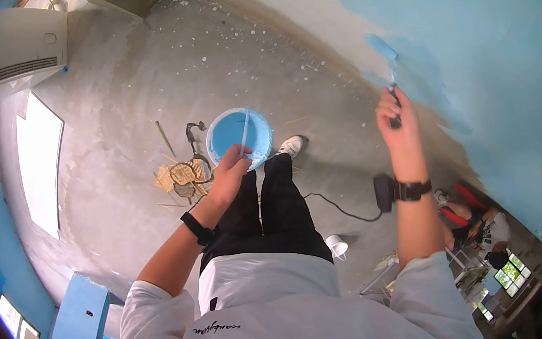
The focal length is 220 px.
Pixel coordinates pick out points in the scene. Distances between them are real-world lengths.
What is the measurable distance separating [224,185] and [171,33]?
3.052ft

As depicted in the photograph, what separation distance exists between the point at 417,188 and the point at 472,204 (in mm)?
2190

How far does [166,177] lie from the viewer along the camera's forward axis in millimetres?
1192

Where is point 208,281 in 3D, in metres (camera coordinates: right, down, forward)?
(-0.165, 0.291, 0.488)

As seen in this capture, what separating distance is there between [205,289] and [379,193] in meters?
0.468

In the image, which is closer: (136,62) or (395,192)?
(395,192)

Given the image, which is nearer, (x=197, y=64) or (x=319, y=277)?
(x=319, y=277)

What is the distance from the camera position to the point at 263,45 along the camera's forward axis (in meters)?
0.963

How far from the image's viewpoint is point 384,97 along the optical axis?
358mm

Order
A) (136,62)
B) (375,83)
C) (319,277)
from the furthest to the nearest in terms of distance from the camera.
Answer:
1. (136,62)
2. (375,83)
3. (319,277)

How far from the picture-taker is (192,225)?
0.371 metres

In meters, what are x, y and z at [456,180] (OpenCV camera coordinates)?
(2.046, 0.175, 1.732)

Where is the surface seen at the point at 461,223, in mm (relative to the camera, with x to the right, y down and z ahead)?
(1926, 610, 1498)

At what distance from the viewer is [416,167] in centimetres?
31.5

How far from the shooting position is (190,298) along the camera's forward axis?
325 mm

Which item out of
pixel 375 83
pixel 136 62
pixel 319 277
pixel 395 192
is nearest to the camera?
pixel 395 192

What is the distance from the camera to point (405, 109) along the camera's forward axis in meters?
0.315

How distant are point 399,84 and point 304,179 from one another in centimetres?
85.2

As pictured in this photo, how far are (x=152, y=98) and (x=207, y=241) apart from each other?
0.926m

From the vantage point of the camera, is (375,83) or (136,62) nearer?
(375,83)

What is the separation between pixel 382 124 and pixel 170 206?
1.312 m

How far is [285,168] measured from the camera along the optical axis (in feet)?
3.511

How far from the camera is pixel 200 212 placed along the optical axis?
37.9 cm
